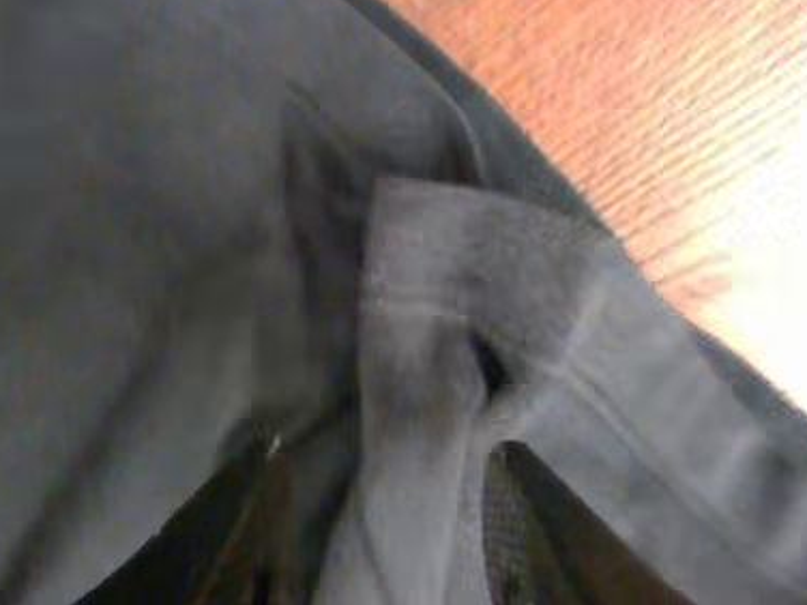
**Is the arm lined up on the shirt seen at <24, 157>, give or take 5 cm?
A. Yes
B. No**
B.

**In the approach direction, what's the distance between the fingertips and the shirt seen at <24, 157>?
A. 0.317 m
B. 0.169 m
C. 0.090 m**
C.

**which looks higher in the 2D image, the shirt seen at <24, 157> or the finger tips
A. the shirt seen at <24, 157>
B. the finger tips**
A.

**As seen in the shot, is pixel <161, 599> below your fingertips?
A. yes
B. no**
A.

